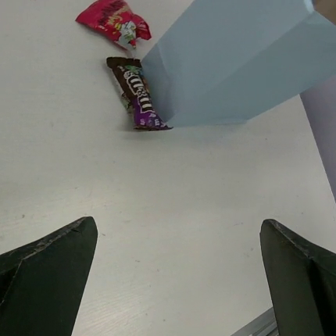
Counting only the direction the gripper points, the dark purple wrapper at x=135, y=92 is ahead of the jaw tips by 297 millimetres.
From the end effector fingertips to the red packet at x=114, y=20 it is 404 millimetres.
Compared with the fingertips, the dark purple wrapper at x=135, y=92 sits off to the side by 70 millimetres to the left.
